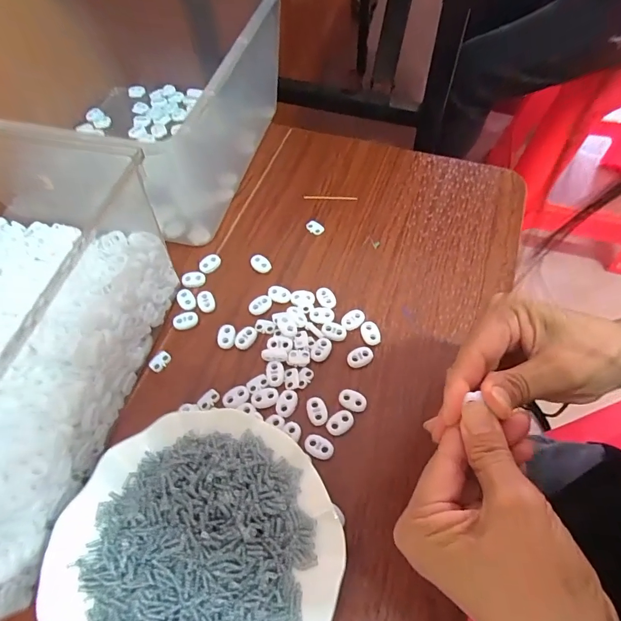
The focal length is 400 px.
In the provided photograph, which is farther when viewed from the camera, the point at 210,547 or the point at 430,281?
the point at 430,281

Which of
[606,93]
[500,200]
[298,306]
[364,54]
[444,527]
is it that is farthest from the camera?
[364,54]

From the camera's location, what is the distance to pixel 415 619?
0.844 ft

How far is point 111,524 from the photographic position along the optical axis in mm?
272

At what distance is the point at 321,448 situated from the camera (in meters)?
0.307

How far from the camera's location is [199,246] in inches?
16.34

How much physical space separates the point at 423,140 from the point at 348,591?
0.777 m

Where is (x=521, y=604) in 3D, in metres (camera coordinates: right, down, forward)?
(0.085, 0.118, 0.160)

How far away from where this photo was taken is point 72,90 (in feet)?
1.750

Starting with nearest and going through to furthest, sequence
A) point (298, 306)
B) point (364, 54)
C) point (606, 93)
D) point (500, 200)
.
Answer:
point (298, 306)
point (500, 200)
point (606, 93)
point (364, 54)

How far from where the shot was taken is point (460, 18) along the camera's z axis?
57.9cm

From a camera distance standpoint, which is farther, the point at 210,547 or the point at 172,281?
the point at 172,281

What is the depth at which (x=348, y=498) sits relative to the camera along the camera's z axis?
0.290 m

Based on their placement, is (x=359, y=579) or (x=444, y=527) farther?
(x=359, y=579)

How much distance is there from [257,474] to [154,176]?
1.071 ft

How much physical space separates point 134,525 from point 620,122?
1.337 m

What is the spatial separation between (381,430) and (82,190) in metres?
0.350

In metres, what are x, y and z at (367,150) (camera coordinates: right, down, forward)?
(0.068, -0.190, 0.471)

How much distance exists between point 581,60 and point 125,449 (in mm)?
850

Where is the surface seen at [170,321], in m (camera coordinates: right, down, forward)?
(-0.131, 0.010, 0.371)

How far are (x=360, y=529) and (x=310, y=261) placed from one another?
0.240 metres

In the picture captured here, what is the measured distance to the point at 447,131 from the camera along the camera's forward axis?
31.20 inches

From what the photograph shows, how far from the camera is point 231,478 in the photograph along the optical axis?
11.06 inches
